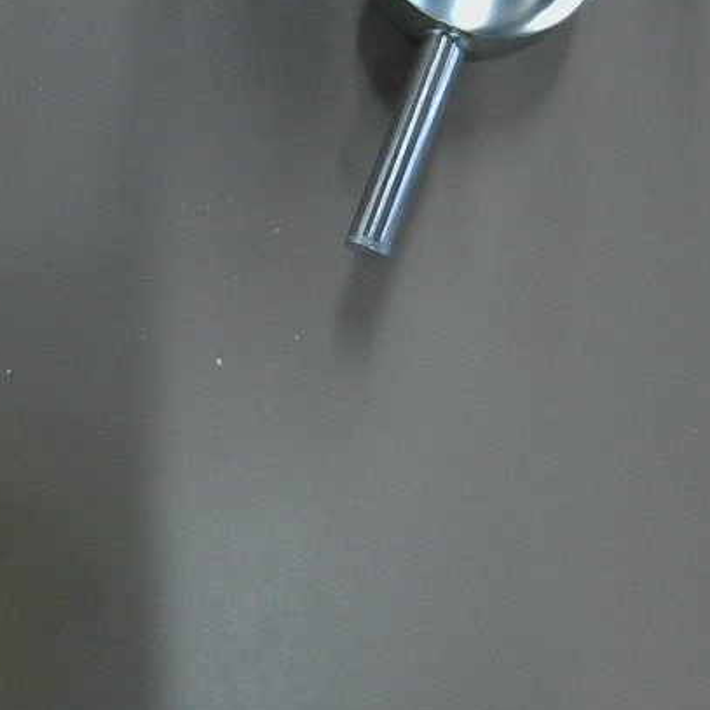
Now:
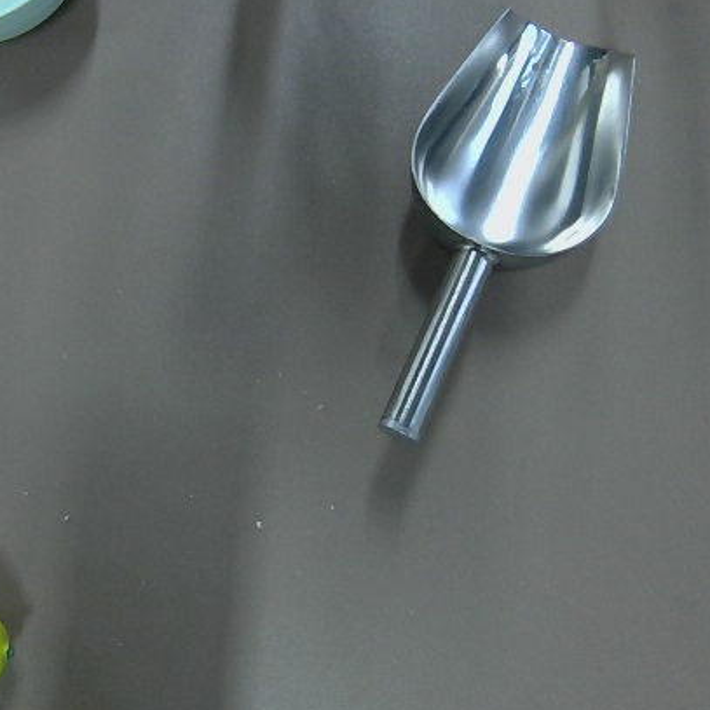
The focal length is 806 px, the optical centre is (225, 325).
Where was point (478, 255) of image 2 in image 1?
[449, 41]
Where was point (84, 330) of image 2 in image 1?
[5, 162]
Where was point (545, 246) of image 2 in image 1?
[524, 27]
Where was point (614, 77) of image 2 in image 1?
out of view
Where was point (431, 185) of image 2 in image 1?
out of view
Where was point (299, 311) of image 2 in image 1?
[248, 124]
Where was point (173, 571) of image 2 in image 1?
[131, 417]
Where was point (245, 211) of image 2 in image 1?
[179, 10]
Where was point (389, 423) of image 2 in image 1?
[357, 238]
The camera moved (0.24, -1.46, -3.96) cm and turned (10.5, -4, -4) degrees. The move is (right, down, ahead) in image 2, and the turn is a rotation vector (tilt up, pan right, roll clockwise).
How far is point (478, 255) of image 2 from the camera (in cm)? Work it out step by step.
In image 1: (449, 41)
Lens distortion: small
Corrected for the turn = (449, 41) rotated by (-10.5, 4, 4) degrees = (513, 212)
Shift in y = 212 - 255 = -43 px
Pixels from centre = 212 - 325 = -113 px
Depth = (focal length × move down - pixels from centre × move ahead) / shift = (806 × (-1.46) - (-113) × (-3.96)) / (-43) = (-1176.76 - 447.48) / (-43) = -1624.24 / (-43) = 37.8 cm
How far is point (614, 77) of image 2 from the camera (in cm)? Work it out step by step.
In image 1: out of view, so can't triangulate
Depth ≈ 41.0 cm
